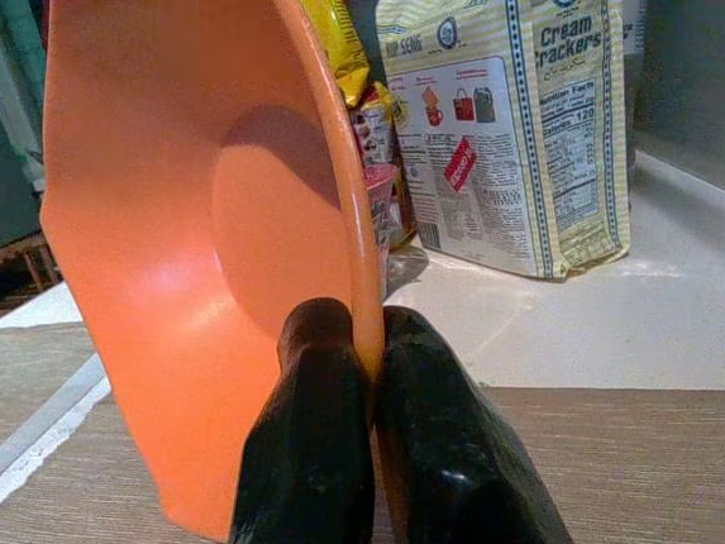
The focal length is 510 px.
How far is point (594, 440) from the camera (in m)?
0.186
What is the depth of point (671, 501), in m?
0.157
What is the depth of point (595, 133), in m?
0.302
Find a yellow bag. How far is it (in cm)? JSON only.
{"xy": [510, 133], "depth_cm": 29.0}
